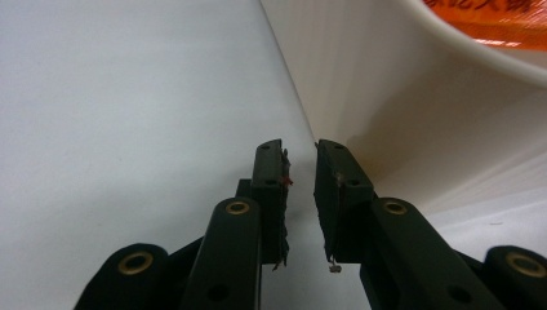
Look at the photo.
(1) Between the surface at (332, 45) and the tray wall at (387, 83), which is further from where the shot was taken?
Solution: the surface at (332, 45)
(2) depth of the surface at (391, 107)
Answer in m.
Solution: around 0.077m
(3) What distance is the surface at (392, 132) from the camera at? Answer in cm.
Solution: around 8.1cm
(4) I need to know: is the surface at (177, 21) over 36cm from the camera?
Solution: no
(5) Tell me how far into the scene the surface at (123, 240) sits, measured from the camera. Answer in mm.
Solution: around 120mm
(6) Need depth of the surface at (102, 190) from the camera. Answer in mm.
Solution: around 132mm
